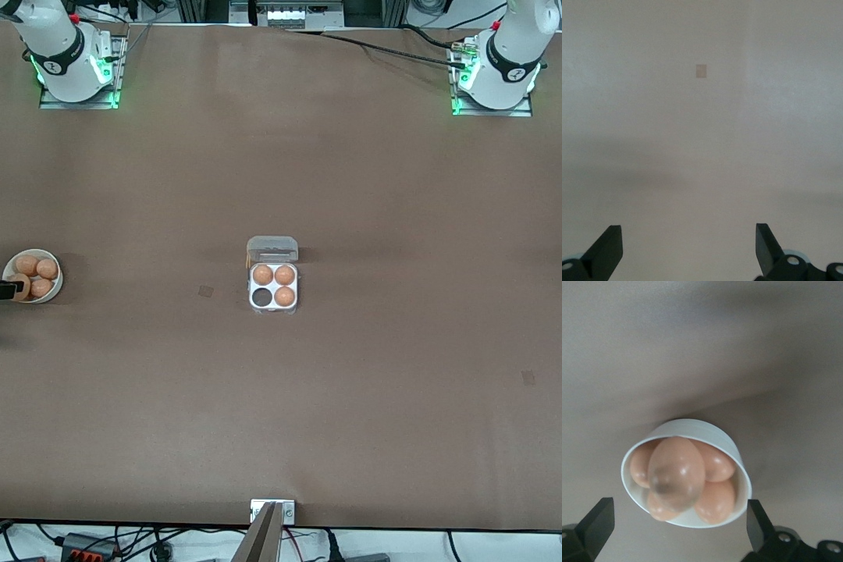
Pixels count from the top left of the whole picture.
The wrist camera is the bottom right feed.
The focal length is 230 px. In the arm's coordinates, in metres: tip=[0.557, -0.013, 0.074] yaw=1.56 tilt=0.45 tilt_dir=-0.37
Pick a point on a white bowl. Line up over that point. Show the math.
White bowl: at (716, 434)
Spot straight below the gripper: (683, 501)
Gap right in the image ≈ 0.020 m
Gap up in the image ≈ 0.026 m
Image right, in the arm's axes = (cos(yaw), sin(yaw)) = (cos(1.56), sin(1.56)) = (0.011, 1.000)
Image up, in the arm's axes = (-sin(yaw), cos(yaw)) = (-1.000, 0.011)
Move = gap right × image right + gap up × image up = 0.020 × (0.011, 1.000) + 0.026 × (-1.000, 0.011) = (-0.026, 0.020) m
Goal = tip + move = (0.557, -0.013) + (-0.026, 0.020) = (0.531, 0.007) m
Distance to move = √((-0.026)² + 0.020²) = 0.033 m
Already lined up (within 0.02 m)? 0.033 ≥ 0.02, so no
